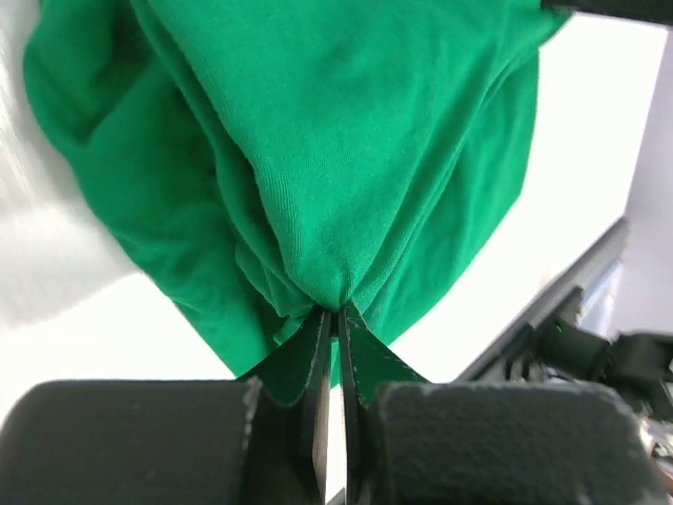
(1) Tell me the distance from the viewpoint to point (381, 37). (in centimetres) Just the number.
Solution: 17.4
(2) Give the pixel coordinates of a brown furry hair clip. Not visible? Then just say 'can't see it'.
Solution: can't see it
